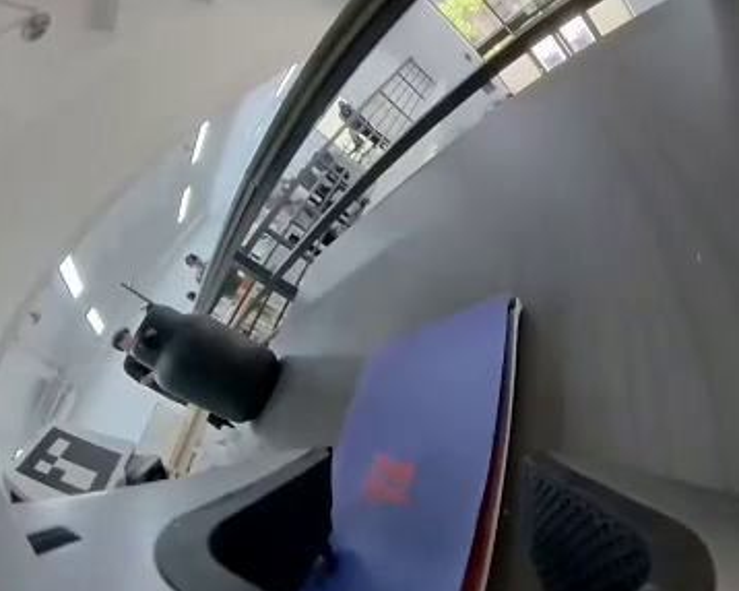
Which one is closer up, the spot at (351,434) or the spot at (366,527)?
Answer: the spot at (366,527)
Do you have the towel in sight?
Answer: nope
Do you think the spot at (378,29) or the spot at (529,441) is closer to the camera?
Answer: the spot at (529,441)
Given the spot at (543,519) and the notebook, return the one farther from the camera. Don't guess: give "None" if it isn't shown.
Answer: the notebook
